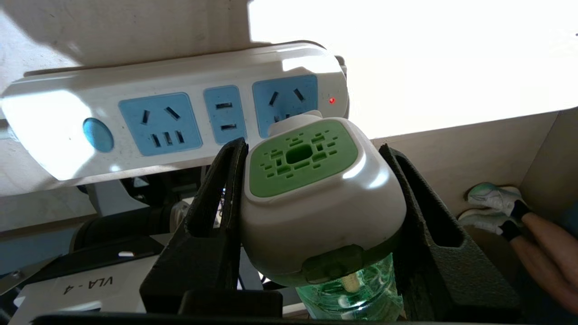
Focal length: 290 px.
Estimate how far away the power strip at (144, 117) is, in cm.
15.3
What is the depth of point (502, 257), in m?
1.546
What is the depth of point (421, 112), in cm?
20.9
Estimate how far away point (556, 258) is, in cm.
120.6
